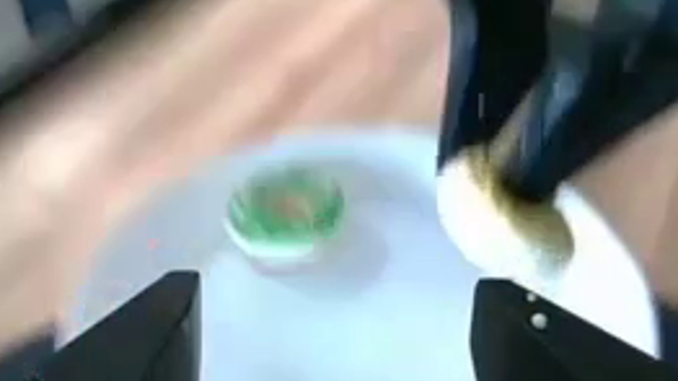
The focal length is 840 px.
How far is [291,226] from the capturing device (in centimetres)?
32.7

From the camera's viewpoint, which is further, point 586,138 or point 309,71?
point 309,71

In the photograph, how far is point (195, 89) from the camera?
45.5 cm

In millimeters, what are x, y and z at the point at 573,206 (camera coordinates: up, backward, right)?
(-6, -326, 88)

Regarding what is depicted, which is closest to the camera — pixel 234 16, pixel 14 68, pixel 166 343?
pixel 166 343

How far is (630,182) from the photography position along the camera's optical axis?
382 millimetres

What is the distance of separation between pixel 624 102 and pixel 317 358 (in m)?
0.131

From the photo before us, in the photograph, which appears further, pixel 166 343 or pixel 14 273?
pixel 14 273

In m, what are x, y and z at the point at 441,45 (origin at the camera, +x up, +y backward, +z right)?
(0.084, -0.490, 0.058)

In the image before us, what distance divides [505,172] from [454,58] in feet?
0.156

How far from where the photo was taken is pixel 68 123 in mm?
431

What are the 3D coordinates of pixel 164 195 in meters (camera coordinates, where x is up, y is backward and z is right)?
(-0.002, -0.335, -0.071)

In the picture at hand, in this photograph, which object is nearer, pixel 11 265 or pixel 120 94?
pixel 11 265

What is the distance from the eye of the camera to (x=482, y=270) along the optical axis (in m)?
0.321

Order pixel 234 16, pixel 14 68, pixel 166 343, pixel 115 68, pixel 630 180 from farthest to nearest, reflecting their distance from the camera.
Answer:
pixel 234 16, pixel 115 68, pixel 14 68, pixel 630 180, pixel 166 343

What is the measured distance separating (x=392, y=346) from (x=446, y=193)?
0.057 meters

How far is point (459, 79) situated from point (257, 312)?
111 millimetres

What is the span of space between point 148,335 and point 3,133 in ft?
1.241

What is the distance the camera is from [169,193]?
0.336m

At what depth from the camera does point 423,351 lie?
0.964 feet

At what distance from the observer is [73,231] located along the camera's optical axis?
0.359 metres

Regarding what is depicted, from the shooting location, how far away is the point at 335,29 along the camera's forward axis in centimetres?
50.9
